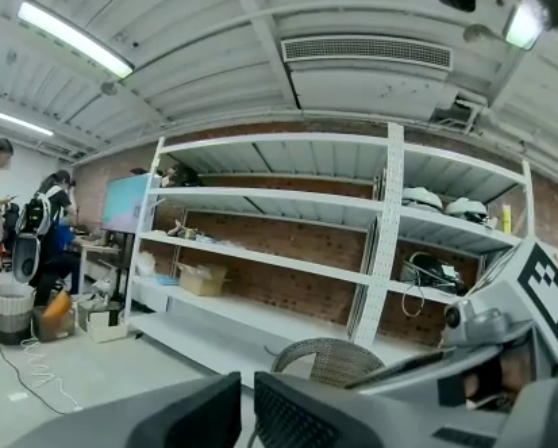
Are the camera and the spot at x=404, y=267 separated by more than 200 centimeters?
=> No.
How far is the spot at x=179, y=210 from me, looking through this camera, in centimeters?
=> About 239.4 centimeters.
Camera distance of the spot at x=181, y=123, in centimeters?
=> About 259.8 centimeters.
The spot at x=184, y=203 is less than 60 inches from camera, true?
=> No.
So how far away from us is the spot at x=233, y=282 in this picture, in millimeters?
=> About 1980 millimeters.
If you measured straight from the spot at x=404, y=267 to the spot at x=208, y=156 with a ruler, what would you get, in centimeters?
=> About 185.9 centimeters.
